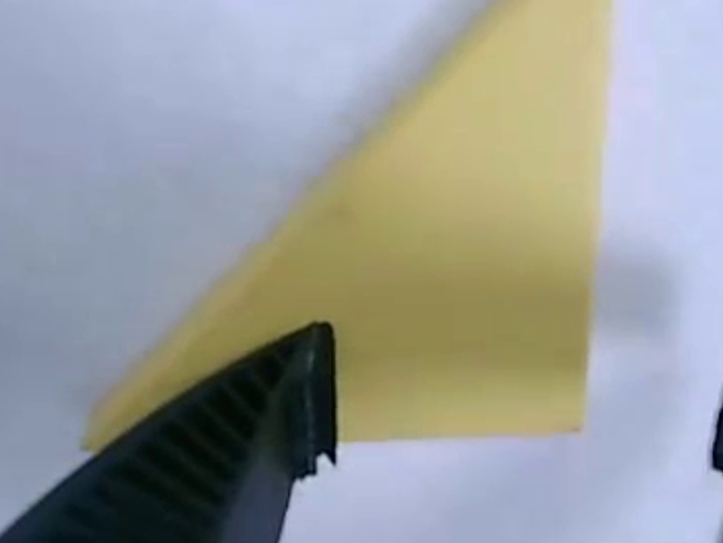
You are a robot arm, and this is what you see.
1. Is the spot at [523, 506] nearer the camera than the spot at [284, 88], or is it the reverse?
the spot at [284, 88]
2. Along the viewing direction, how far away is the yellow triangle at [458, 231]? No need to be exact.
approx. 119 millimetres
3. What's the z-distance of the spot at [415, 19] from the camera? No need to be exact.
approx. 109 millimetres
